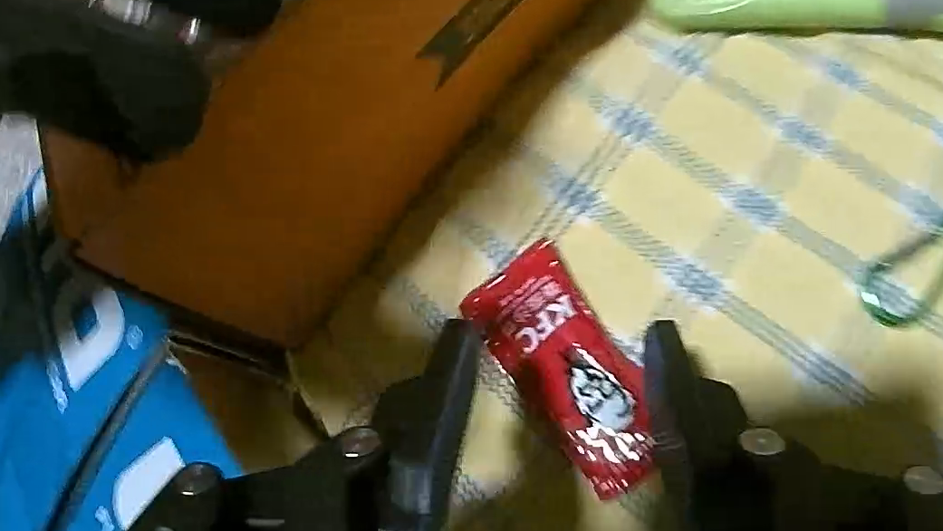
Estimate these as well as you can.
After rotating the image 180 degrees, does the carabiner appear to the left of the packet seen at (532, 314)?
Yes.
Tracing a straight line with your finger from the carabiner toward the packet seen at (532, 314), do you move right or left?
Left.
